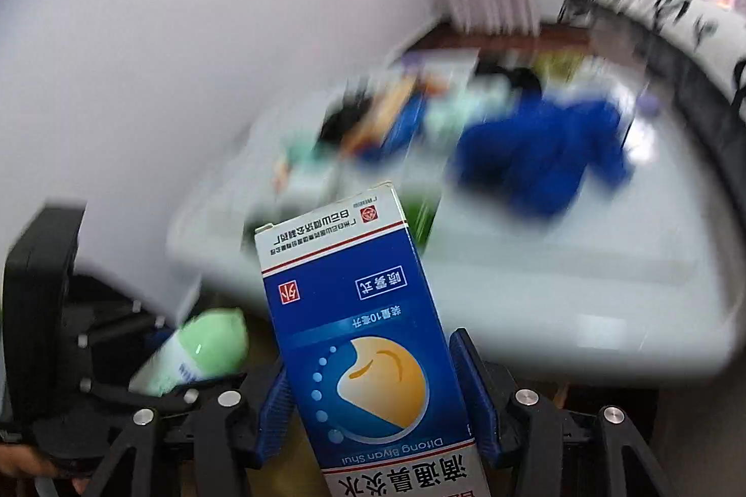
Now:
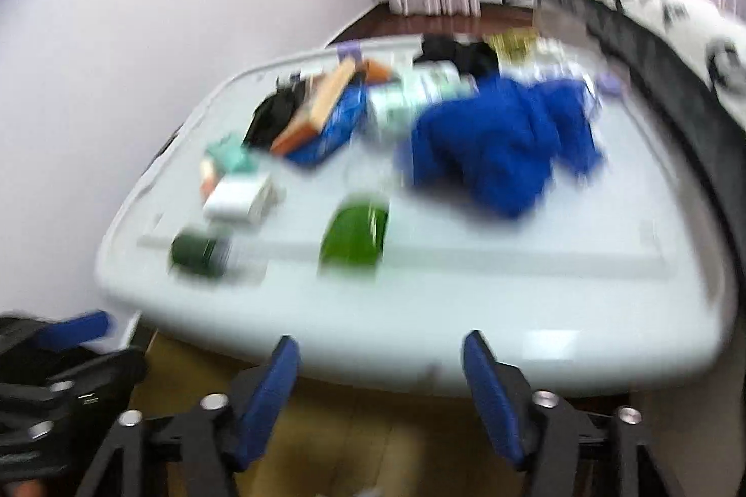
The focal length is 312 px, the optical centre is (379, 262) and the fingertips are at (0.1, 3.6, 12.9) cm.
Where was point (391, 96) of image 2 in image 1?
[447, 107]
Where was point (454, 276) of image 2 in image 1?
[489, 265]
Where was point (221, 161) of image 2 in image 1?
[293, 153]
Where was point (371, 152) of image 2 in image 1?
[428, 154]
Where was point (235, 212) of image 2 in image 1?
[305, 196]
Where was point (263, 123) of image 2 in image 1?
[333, 121]
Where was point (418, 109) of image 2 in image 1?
[469, 121]
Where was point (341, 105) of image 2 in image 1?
[403, 112]
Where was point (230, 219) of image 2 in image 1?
[300, 202]
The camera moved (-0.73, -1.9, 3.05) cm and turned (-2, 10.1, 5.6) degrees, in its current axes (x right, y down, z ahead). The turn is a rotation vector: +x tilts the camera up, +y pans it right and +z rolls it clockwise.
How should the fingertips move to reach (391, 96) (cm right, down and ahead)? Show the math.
Match in image 1: (447, 107)
Lens distortion: too large to triangulate
Depth: about 22.3 cm
Right of the camera: about 1.0 cm
Down from the camera: about -13.2 cm
From the fingertips = (right, down, depth) - fingertips = (1.0, -13.2, 22.3) - (0.1, 3.6, 12.9) = (0.9, -16.8, 9.4) cm
Between the fingers? no
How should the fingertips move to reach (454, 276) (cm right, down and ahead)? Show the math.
Match in image 1: (489, 265)
Lens distortion: small
Corrected for the turn = (489, 265) rotated by (2, -10.1, -5.6) degrees = (430, 247)
Parallax in y = 247 - 276 = -29 px
Pixels from centre = 247 - 262 = -15 px
Depth = (focal length * move down - pixels from centre * move ahead) / parallax = (312 * (-1.9) - (-15) * 3.05) / (-29) = (-592.8 - (-45.75)) / (-29) = -547.05 / (-29) = 18.9 cm
Right of the camera = (x - centre x) * depth / focal length = (454 - 379) * 18.9 / 312 = 4.5 cm
Down from the camera = (y - centre y) * depth / focal length = (276 - 262) * 18.9 / 312 = 0.8 cm
From the fingertips = (right, down, depth) - fingertips = (4.5, 0.8, 18.9) - (0.1, 3.6, 12.9) = (4.4, -2.8, 6.0) cm
Between the fingers? no
